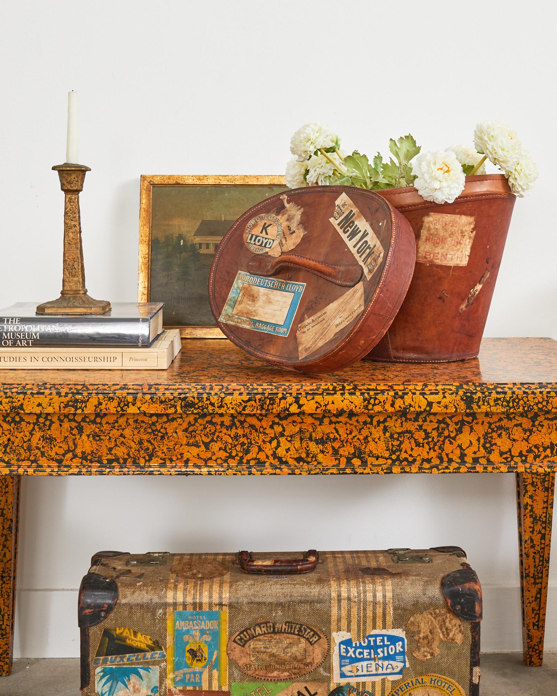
Depth of the brass candlestick from the viewer? Write numbers in words. -> one hundred fifty-six centimetres
Quick one: depth of the leather corner protector at column 463, row 593? Write numbers in words. -> one hundred fifty centimetres
Estimate the distance from the camera to the oval leather lid at column 312, row 275. Write numbers in words. -> one hundred forty-three centimetres
From the camera, how far is the white taper candle? Write numbers in words. -> one hundred fifty-one centimetres
